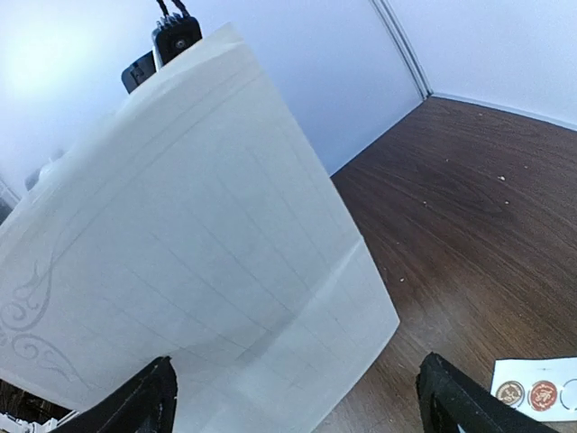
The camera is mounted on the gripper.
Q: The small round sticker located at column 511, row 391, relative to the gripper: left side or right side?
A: Right!
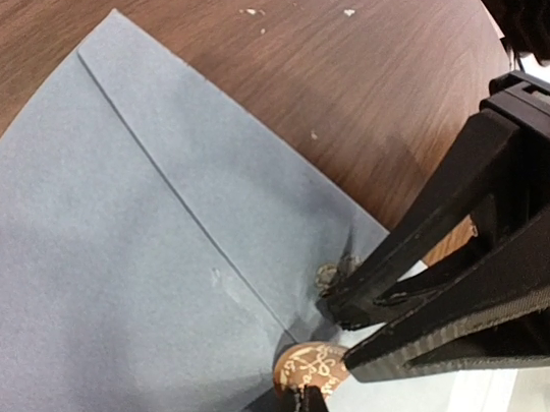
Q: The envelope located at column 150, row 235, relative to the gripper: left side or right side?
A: Left!
